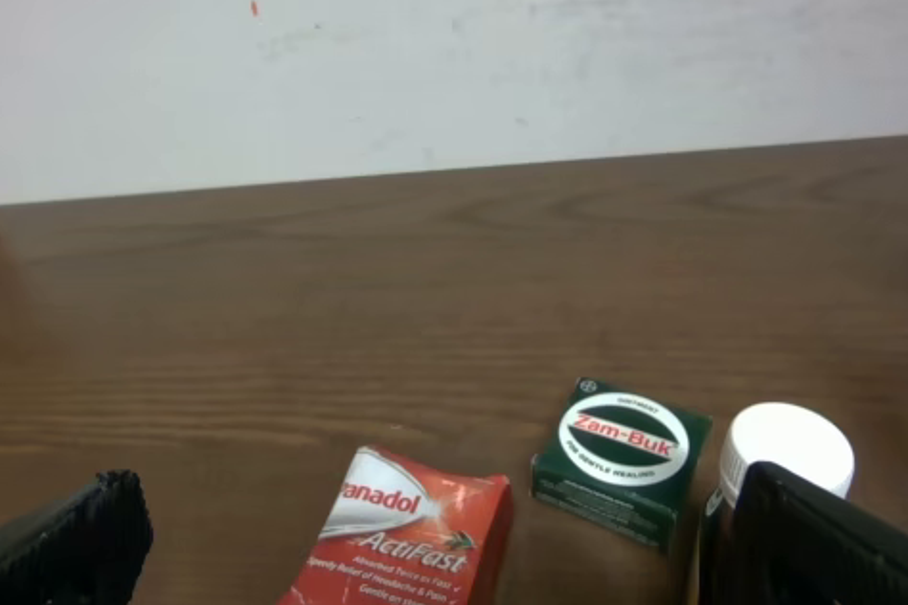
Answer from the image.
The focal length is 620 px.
Would the green Zam-Buk box go between two walls 4 cm apart? (Y/N)
=> N
How far apart are the green Zam-Buk box at pixel column 615, row 466 and the red Panadol packet at pixel column 407, row 554 in real space, point to point?
=> ~9.8 cm
Looking at this photo, is the red Panadol packet or the green Zam-Buk box farther from where the picture was taken?
=> the green Zam-Buk box
